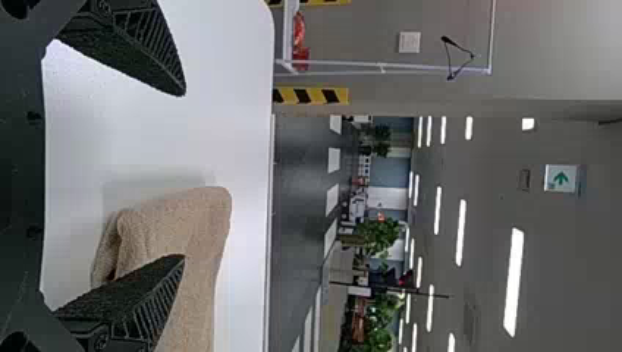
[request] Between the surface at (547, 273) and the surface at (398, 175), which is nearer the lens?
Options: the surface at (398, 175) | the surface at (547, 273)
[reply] the surface at (547, 273)
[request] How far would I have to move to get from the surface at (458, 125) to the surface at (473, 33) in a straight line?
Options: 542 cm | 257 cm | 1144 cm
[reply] 542 cm
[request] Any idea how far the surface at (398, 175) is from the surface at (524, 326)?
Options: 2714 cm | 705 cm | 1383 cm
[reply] 705 cm
